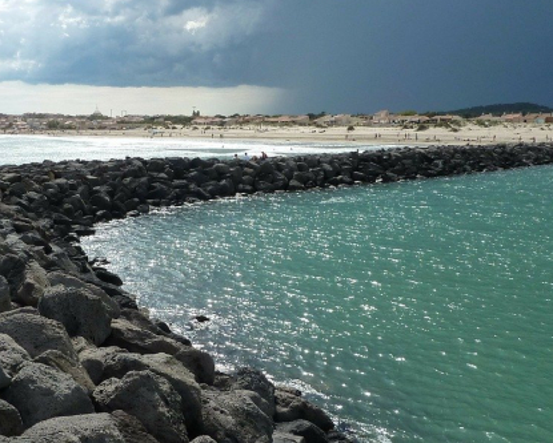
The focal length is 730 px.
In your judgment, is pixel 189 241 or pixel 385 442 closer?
pixel 385 442

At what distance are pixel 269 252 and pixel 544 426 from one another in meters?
9.87

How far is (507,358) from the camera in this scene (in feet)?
30.7

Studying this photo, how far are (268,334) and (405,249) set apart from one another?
7.45m

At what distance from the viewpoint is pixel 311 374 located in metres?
8.86

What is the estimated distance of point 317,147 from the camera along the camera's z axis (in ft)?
180

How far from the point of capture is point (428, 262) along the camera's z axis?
15547 millimetres

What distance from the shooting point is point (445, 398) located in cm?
805

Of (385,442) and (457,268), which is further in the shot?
(457,268)

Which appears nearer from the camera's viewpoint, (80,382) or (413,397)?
(80,382)

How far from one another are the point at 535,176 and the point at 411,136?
28539mm

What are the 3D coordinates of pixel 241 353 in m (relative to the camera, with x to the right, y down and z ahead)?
(-0.46, 1.75, 9.67)

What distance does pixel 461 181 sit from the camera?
1400 inches

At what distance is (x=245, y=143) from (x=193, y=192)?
3464 centimetres

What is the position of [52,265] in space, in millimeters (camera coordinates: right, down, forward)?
(-3522, 692, 11352)

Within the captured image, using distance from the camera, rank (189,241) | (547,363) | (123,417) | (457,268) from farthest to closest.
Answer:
(189,241)
(457,268)
(547,363)
(123,417)

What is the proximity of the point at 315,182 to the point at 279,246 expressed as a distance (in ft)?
46.4

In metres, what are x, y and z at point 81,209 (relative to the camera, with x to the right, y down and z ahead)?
(-5.98, -0.37, 22.23)

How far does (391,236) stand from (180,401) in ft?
46.6

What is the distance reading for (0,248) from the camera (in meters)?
9.91

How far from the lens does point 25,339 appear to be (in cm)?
576

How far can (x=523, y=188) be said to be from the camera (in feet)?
106

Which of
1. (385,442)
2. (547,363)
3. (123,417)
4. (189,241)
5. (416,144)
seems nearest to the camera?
(123,417)
